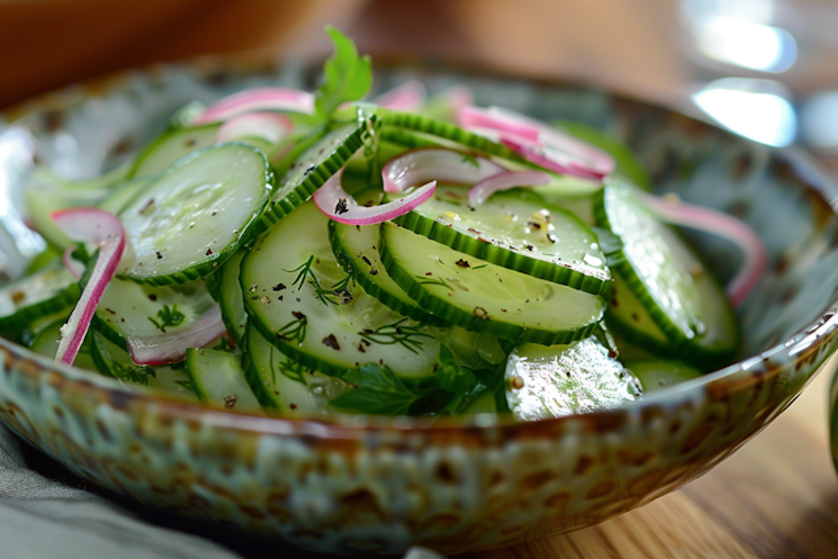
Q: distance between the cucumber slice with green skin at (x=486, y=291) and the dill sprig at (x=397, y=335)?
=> 2 centimeters
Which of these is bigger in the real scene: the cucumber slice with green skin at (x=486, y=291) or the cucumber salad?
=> the cucumber salad
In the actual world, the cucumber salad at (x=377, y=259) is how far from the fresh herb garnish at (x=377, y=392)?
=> 3 centimeters
